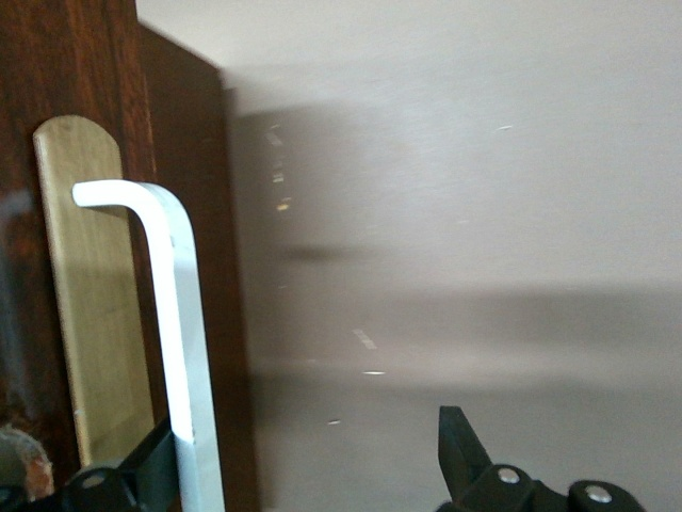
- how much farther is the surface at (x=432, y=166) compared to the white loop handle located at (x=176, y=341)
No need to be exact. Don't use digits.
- One hundred twenty millimetres.
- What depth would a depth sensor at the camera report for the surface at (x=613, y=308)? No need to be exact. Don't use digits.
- Two hundred twenty-five millimetres.
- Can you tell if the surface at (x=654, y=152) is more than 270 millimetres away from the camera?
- Nope.
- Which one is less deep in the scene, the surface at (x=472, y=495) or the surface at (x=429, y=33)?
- The surface at (x=472, y=495).
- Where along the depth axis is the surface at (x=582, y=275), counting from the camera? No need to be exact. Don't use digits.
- Two hundred twenty-seven millimetres.
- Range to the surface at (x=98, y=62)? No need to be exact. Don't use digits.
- One hundred forty-five millimetres.
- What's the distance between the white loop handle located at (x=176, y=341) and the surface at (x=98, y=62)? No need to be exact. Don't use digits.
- One hundred four millimetres.
